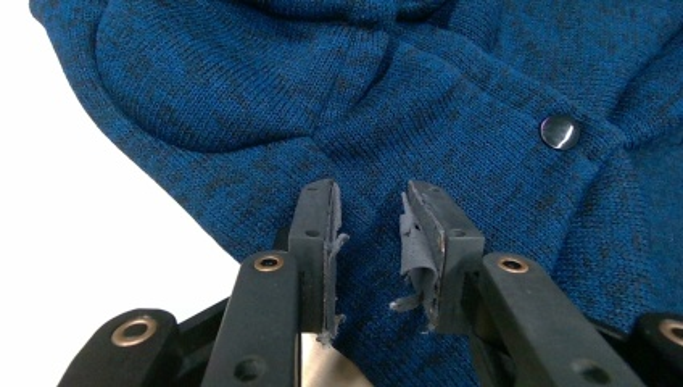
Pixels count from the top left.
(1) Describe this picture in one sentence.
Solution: A black two-fingered gripper with worn grey padding is held open over a dark-flecked blue knit garment with a shiny dark button, lying on a white surface.
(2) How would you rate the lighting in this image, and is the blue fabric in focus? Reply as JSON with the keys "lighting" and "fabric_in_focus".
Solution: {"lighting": "bright", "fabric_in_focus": true}
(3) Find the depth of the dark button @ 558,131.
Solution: roughly 101 millimeters
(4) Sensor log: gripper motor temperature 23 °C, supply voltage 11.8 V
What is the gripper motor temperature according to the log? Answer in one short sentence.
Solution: The gripper motor temperature is 23 °C.
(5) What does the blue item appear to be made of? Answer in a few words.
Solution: Knitted fabric
